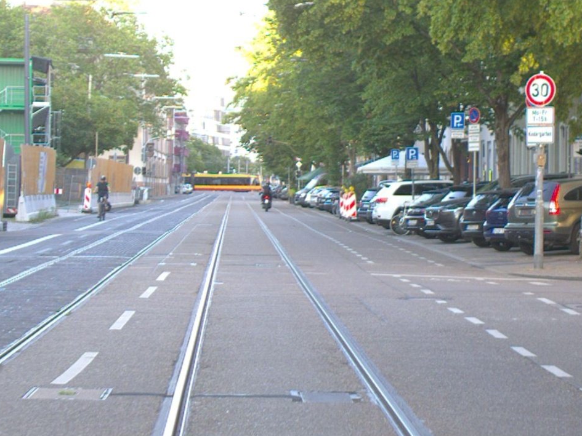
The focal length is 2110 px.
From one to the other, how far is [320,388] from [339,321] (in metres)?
6.87

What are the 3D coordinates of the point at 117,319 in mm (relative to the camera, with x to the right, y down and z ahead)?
(-1794, 1045, 21742)

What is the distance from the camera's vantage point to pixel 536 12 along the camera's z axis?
43.6m

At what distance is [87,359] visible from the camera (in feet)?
55.8

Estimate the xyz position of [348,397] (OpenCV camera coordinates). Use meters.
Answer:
(0.39, 1.21, 14.35)

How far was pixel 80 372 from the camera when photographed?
15.9 meters

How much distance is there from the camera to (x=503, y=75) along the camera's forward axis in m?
54.9

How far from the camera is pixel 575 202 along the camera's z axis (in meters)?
45.4

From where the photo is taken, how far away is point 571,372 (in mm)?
16961

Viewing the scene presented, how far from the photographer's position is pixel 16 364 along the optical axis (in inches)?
650

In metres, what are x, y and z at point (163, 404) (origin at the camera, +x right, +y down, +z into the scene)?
(-0.83, 1.21, 13.73)

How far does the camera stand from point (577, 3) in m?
38.6

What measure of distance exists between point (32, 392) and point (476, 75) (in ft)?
147

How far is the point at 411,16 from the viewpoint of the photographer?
53.1 m
